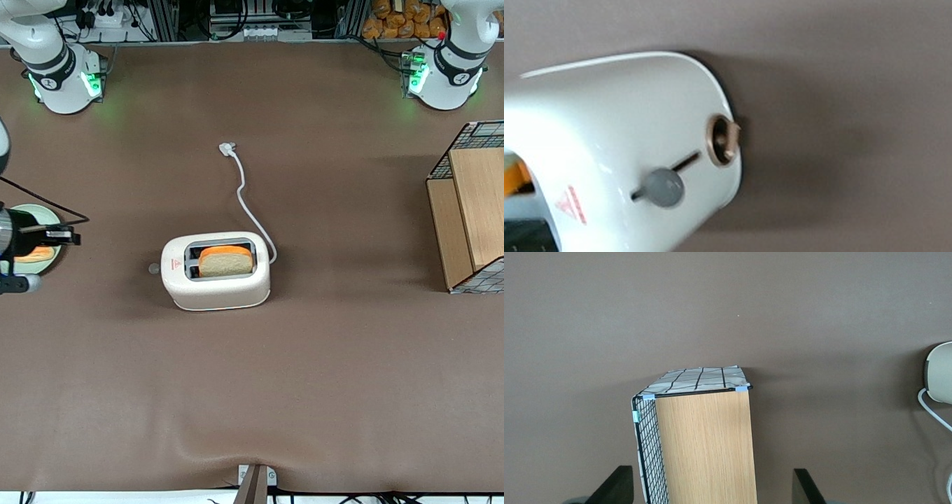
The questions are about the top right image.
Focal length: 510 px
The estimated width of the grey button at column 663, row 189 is 0.9 in.
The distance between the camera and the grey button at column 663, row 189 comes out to 11.2 in.
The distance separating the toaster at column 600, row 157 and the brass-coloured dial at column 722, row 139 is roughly 4.5 in.
